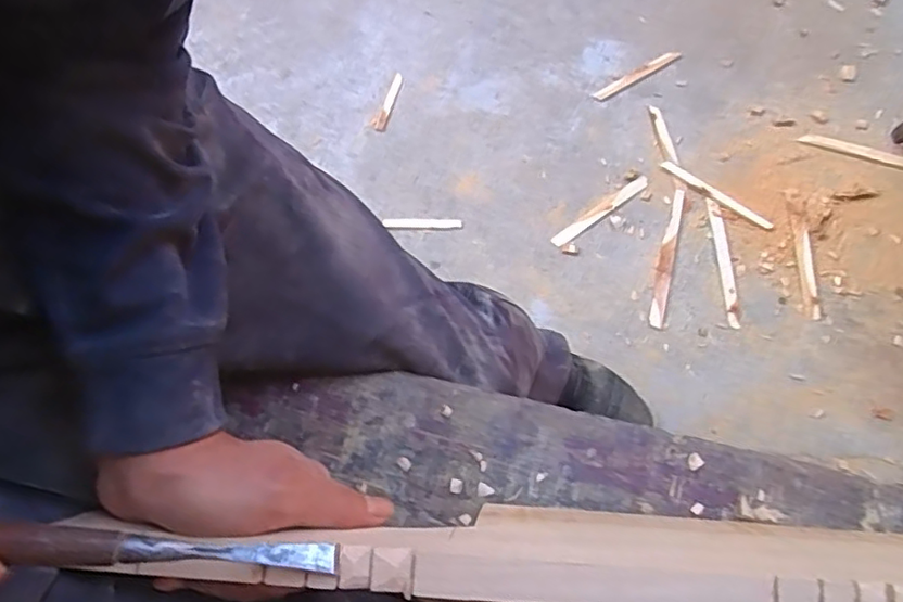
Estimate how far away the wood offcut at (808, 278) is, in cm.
109.1
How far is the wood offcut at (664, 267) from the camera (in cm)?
110.5
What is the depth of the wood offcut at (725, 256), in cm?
110.1
